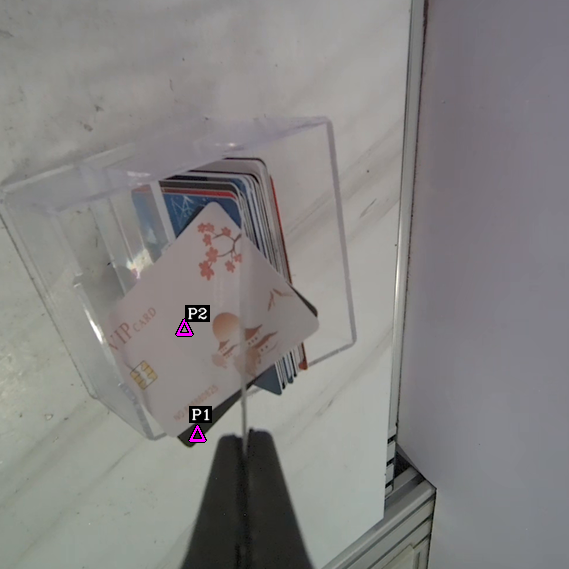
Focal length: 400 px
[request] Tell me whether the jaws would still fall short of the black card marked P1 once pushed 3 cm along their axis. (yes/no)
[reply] Yes.
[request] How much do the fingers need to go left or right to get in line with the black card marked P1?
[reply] Left by 1.9 cm.
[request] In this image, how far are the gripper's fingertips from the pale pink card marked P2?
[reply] Around 6.0 cm.
